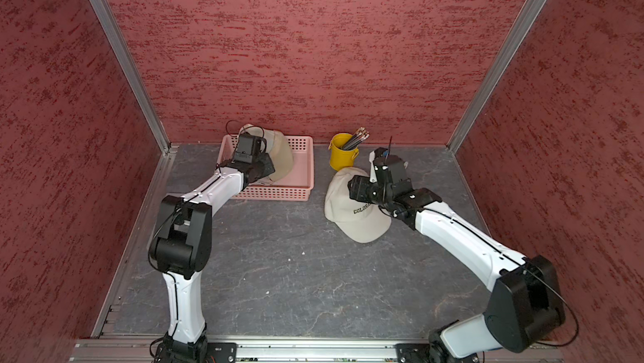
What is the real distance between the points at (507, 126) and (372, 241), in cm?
57.5
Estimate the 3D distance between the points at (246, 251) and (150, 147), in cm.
58.5
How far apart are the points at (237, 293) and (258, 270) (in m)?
0.086
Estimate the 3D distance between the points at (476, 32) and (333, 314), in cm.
93.0
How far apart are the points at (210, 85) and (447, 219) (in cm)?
86.0
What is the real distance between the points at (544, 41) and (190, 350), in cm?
118.2
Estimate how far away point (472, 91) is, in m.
1.077
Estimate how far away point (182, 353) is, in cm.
65.3
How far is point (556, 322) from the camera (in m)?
0.453
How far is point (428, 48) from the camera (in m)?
0.947
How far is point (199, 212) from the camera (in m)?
0.537
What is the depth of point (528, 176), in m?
0.872
